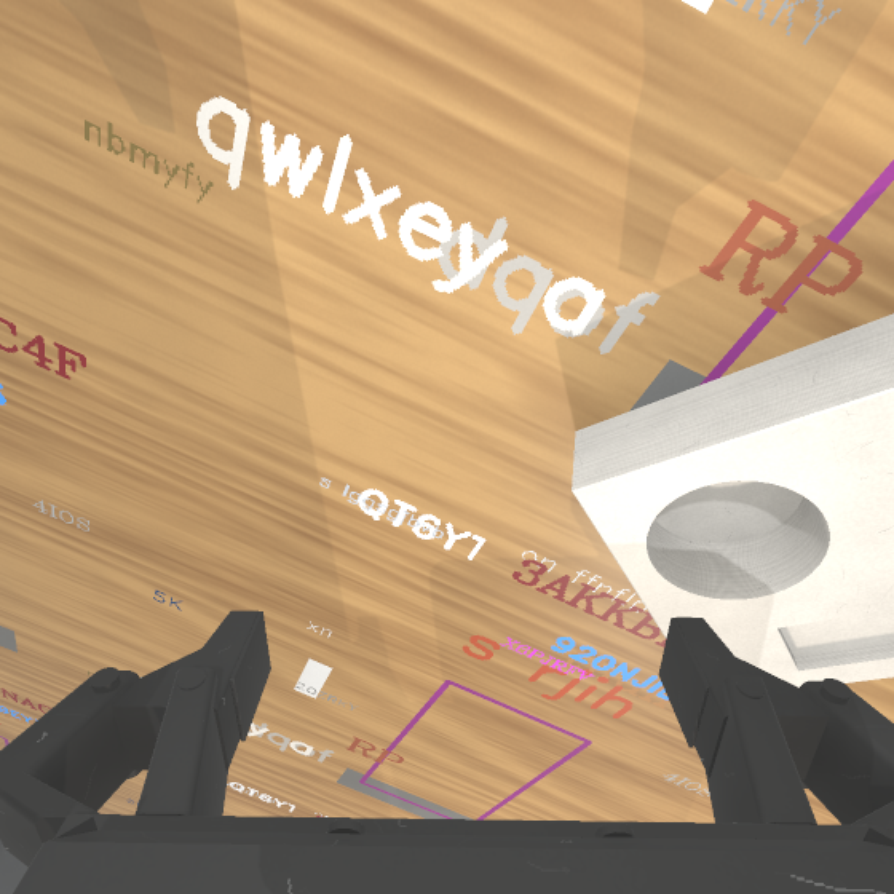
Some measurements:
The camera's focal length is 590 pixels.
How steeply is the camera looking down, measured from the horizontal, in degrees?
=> 51°.
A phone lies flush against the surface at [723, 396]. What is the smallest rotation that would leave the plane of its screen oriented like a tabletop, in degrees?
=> 90°.
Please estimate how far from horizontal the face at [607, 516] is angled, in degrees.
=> 0°.
